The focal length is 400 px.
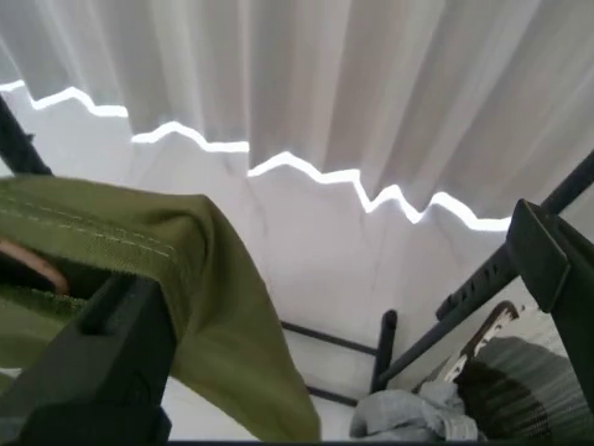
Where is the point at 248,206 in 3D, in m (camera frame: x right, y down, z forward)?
(-0.153, -0.055, 1.292)

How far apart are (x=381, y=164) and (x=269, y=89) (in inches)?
16.12

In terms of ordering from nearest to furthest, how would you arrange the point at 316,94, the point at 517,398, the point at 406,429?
the point at 406,429 < the point at 517,398 < the point at 316,94

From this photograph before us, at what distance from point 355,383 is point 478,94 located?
0.80m

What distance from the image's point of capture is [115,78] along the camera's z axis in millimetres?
1286

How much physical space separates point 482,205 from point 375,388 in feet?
2.25

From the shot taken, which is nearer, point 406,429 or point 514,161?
point 406,429

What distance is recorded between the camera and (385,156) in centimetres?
122.2

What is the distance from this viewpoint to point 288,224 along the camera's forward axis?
4.158 ft

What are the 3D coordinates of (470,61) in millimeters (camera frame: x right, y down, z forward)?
(414, -385, 912)

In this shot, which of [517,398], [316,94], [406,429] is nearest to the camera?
[406,429]

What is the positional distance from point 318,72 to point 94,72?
0.75 m

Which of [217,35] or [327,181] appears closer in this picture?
[217,35]

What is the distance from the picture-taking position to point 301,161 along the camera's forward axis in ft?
4.51

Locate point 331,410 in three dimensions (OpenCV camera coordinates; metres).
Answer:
(0.085, 0.464, 0.980)

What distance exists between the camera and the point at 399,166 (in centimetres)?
124.3

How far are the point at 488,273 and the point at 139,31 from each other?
3.642ft

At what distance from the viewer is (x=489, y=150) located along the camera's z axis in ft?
3.59

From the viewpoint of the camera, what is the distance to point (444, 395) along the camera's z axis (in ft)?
1.92

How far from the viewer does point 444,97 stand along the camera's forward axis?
1008 millimetres

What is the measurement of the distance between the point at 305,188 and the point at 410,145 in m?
0.38

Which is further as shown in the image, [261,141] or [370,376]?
[261,141]

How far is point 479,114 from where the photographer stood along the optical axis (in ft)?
3.32
